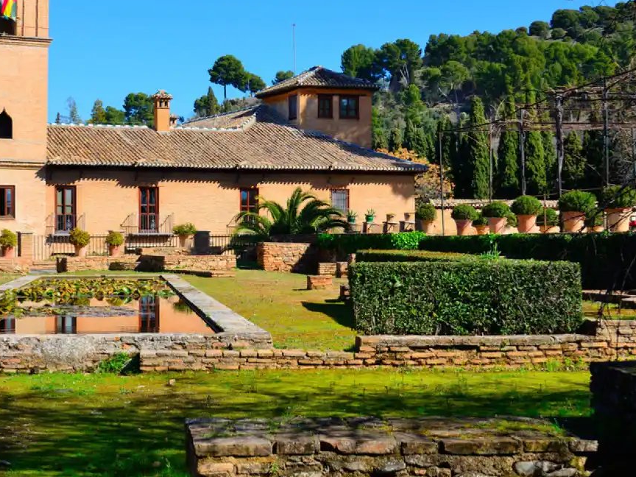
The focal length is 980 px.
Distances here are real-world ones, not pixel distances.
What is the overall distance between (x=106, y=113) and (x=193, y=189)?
1753 inches

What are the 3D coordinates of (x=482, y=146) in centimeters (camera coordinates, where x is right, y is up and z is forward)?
(787, 447, 4794)

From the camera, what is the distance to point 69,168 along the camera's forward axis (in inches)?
1335

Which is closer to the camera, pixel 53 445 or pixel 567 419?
pixel 567 419

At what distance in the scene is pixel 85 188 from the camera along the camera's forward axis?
34.3m

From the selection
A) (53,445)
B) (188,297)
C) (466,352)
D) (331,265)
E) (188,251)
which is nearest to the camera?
(53,445)

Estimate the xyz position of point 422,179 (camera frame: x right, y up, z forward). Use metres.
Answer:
(5.45, 3.14, 52.26)

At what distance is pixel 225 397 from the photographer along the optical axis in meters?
8.80

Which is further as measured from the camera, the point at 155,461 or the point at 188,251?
the point at 188,251

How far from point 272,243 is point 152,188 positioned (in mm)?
8536

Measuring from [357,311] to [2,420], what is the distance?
5088 mm

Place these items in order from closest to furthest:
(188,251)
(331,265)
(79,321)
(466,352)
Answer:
(466,352), (79,321), (331,265), (188,251)

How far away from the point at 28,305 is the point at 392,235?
12160mm

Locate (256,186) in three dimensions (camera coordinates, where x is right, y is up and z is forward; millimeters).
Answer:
(-2349, 1979, 37097)

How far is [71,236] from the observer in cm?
3151

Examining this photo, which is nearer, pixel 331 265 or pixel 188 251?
pixel 331 265

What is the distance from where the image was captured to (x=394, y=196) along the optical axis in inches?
1553

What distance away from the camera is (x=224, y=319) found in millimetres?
12444

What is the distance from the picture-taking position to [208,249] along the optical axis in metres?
32.8

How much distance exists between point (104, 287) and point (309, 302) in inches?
204

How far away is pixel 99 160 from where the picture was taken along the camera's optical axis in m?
34.2

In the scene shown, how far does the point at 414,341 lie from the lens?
10.8 meters

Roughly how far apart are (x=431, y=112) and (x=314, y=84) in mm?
38746
